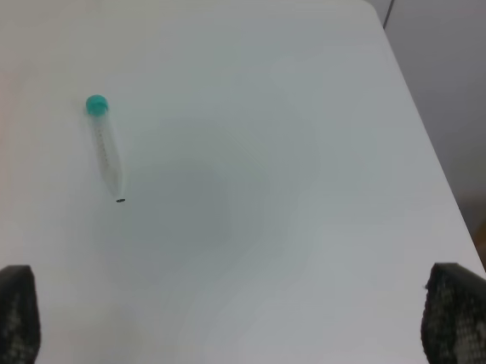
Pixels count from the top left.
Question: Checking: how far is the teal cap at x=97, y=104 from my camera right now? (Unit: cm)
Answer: Around 47.5cm.

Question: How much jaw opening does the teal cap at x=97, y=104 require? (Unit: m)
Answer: That'd be about 0.019m.

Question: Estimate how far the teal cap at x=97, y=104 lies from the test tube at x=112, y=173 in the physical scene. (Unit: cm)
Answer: 7.7cm

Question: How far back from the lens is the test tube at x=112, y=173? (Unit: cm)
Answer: That's 43.6cm.

